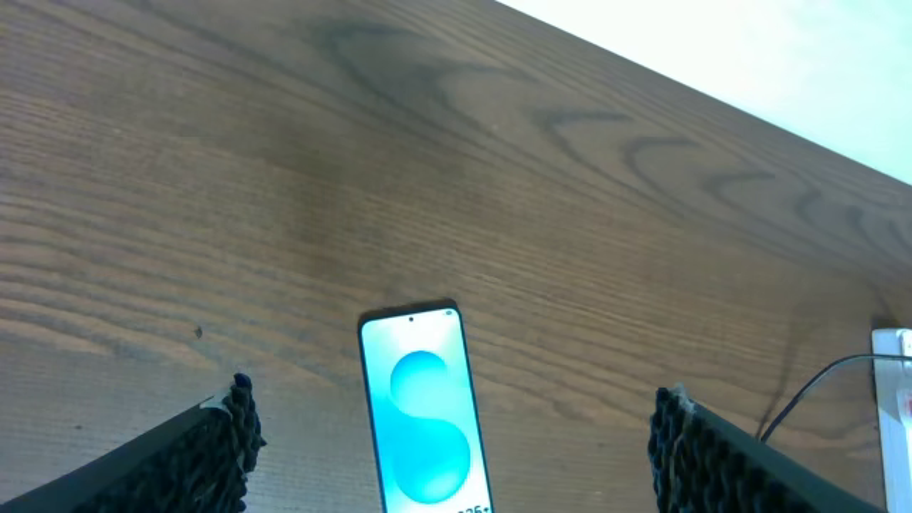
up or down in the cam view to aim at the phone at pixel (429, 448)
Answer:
down
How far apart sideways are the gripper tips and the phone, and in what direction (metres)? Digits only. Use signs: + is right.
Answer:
-0.020
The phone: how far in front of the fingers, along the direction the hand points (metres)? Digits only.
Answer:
0.153
